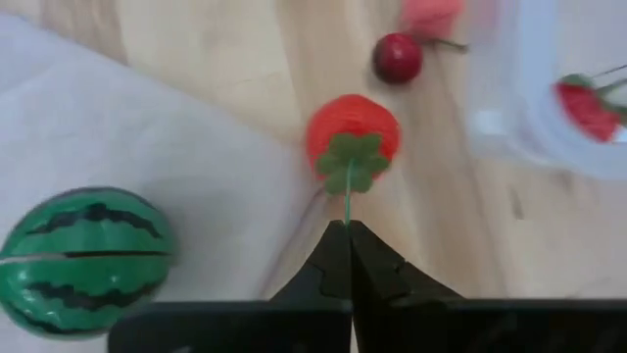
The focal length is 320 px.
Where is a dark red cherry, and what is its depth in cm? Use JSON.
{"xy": [397, 57], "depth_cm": 14.8}
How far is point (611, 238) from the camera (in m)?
0.153
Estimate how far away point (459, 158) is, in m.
0.161
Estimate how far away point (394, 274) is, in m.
0.069
